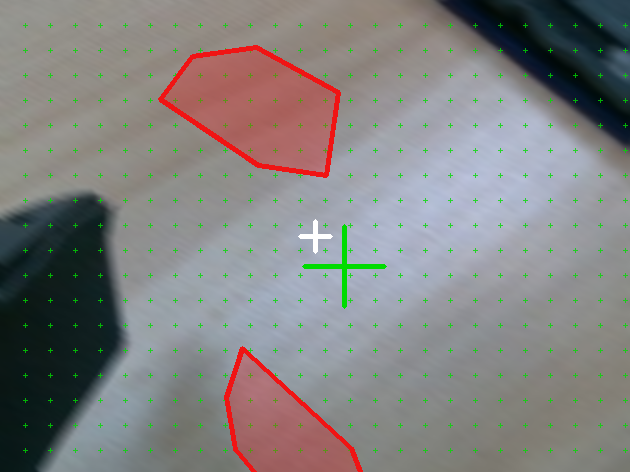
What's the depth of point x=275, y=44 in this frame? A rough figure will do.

15 centimetres

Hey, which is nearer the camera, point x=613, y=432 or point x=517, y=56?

point x=613, y=432

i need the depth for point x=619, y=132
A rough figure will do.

13 centimetres

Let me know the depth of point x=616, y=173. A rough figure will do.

13 centimetres

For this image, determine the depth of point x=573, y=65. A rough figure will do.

13 centimetres

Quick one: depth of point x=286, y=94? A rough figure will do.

14 centimetres

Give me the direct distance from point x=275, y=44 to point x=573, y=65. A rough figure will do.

7 centimetres

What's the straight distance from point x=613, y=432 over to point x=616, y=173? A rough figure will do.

6 centimetres

